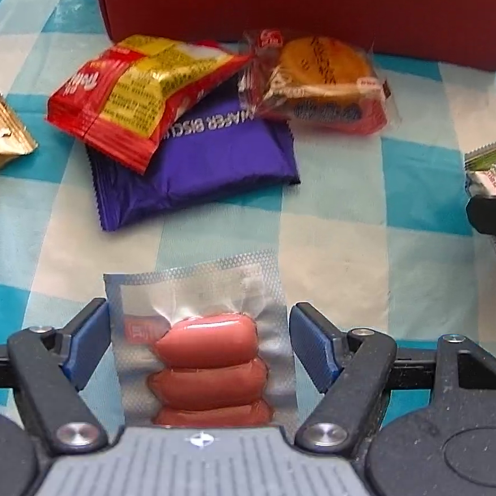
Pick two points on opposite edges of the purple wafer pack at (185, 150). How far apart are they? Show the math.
Real span ~ 10.1 cm
Opposite edges: (92, 175), (287, 125)
Span in the image = sqrt((287 - 92)**2 + (175 - 125)**2) = 201 px
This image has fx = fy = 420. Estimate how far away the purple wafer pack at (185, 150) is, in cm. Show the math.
Depth = focal length * real span / span in the image = 420 * 10.1 / 201 = 21.1 cm
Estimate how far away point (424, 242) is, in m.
0.191
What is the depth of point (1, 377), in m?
0.088
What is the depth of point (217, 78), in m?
0.199
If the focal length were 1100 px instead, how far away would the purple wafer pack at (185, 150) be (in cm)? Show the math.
Depth = focal length * real span / span in the image = 1100 * 10.1 / 201 = 55.3 cm
